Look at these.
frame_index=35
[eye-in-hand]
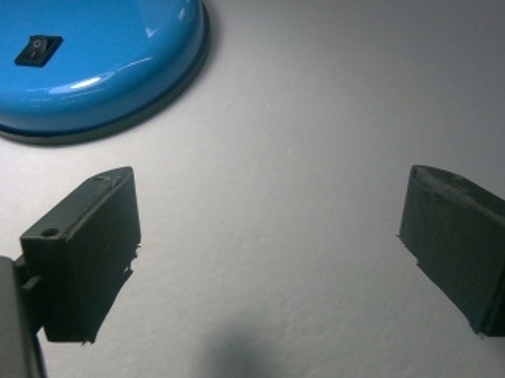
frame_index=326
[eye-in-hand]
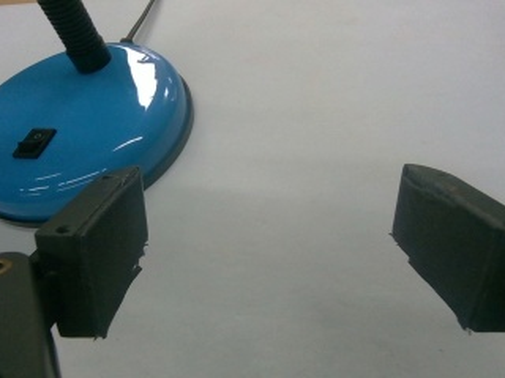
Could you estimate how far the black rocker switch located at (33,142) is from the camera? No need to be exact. About 175 mm.
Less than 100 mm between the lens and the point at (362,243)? No.
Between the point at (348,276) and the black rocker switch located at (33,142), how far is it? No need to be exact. About 167 mm.
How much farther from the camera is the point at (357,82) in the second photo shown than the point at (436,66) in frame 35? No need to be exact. 38 mm.
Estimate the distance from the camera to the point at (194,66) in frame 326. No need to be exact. About 248 mm.
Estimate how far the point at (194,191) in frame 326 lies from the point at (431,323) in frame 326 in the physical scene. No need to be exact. About 120 mm.
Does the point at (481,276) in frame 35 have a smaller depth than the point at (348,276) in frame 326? Yes.
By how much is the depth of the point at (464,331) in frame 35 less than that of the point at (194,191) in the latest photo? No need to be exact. 64 mm.
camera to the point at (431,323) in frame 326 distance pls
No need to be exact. About 129 mm.
